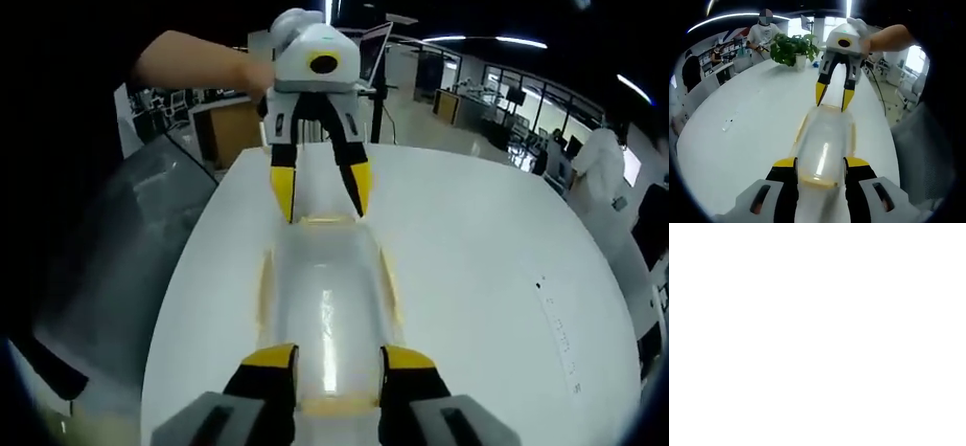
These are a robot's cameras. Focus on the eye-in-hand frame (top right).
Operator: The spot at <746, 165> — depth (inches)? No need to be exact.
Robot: It's roughly 6 in from the lens.
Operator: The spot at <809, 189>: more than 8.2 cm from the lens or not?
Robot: yep
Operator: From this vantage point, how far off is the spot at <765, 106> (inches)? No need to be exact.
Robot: 13 in.
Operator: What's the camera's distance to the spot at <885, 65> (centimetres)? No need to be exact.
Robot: That's 268 cm.
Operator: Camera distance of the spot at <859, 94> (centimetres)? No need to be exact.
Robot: I'd estimate 45 cm.
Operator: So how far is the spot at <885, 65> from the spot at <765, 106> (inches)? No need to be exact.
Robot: 151 in
